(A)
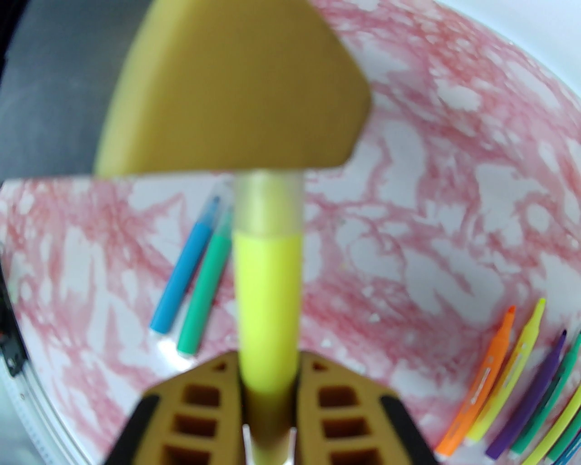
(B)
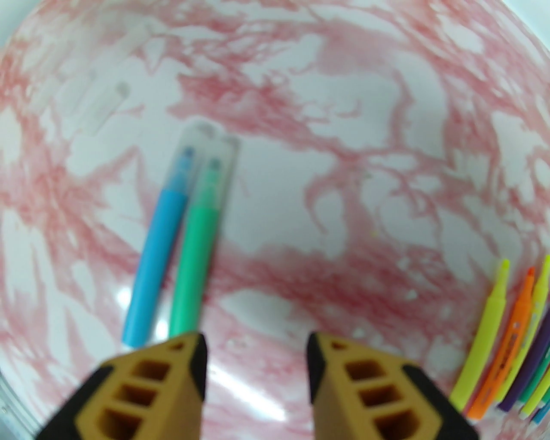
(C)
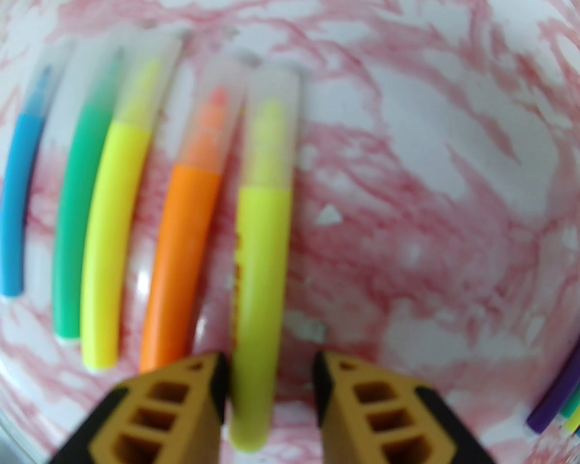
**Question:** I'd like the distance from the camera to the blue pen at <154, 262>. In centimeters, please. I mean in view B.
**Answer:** 14.2 cm.

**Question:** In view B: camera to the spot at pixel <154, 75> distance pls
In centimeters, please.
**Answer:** 17.1 cm.

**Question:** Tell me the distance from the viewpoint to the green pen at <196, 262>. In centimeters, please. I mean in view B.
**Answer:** 14.0 cm.

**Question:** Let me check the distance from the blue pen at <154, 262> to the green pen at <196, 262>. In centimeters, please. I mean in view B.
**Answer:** 2.3 cm.

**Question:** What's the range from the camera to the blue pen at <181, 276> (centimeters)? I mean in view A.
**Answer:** 21.9 cm.

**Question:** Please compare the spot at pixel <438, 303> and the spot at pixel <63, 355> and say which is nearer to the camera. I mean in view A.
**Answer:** The spot at pixel <438, 303>.

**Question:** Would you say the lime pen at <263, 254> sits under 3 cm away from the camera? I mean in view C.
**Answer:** Nope.

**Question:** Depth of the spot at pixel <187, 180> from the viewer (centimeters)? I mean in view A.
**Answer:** 26.0 cm.

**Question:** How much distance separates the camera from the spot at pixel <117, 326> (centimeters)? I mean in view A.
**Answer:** 23.0 cm.

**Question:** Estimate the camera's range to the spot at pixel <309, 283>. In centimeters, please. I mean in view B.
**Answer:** 14.5 cm.

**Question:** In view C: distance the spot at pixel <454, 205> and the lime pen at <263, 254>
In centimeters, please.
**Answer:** 6.3 cm.

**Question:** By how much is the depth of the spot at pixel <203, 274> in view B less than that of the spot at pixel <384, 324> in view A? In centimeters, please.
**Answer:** 4.2 cm.

